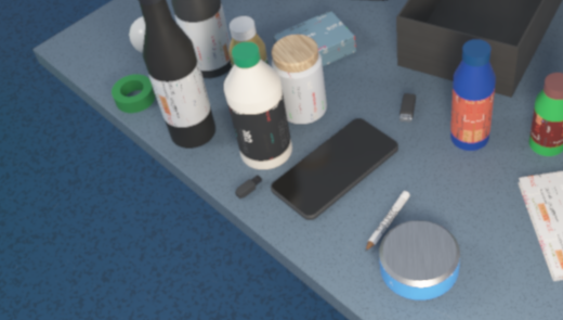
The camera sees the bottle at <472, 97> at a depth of thirty-five inches.
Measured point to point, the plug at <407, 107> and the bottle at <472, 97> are five inches apart.
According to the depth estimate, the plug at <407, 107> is forty inches from the camera.
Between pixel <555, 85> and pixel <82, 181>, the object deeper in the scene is pixel <82, 181>.
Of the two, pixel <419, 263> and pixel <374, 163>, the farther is pixel <374, 163>.
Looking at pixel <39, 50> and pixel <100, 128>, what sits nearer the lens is pixel <39, 50>.
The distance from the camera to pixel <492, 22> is forty-four inches.
